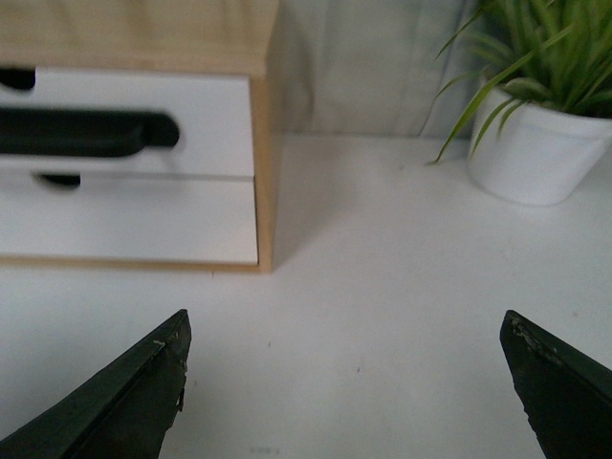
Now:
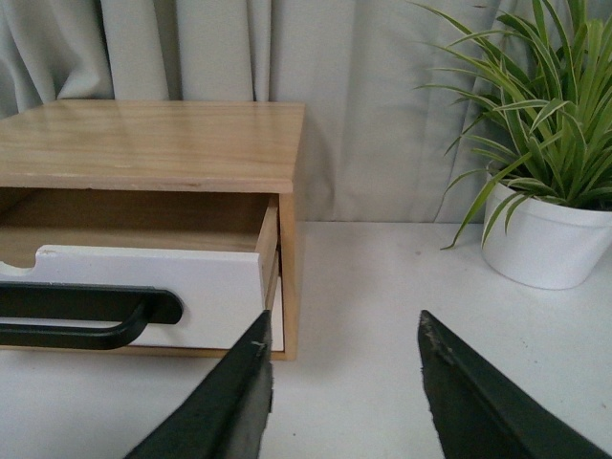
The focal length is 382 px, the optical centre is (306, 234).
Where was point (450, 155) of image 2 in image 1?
[442, 58]
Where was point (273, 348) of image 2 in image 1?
[246, 262]
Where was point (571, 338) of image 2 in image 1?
[550, 253]
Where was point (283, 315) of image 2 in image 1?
[257, 222]
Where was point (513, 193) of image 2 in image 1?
[507, 99]
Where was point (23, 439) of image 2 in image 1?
out of view
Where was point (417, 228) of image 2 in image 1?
[401, 142]
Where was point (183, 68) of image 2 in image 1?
out of view
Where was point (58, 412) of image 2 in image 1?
[15, 327]
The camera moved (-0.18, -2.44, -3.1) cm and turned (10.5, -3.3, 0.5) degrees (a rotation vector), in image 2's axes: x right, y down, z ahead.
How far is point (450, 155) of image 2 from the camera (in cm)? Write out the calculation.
Match in image 1: (442, 58)
Lens distortion: small
Without the rotation = (442, 58) rotated by (-10.5, 3.3, -0.5) degrees = (456, 133)
Disparity in y = 133 - 155 = -22 px
Pixels from centre = 133 - 234 = -101 px
Depth = (focal length * move down - pixels from centre * move ahead) / disparity = (382 * (-2.44) - (-101) * (-3.1)) / (-22) = (-932.08 - 313.1) / (-22) = -1245.18 / (-22) = 56.6 cm
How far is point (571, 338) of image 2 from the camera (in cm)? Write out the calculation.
Match in image 1: (550, 253)
Lens distortion: small
Without the rotation = (550, 253) rotated by (-10.5, 3.3, -0.5) degrees = (590, 325)
Disparity in x = 590 - 571 = 19 px
Pixels from centre = 590 - 306 = 284 px
Depth = (focal length * move right - pixels from centre * move ahead) / disparity = (382 * (-0.18) - 284 * (-3.1)) / 19 = (-68.76 - (-880.4)) / 19 = 811.64 / 19 = 42.7 cm
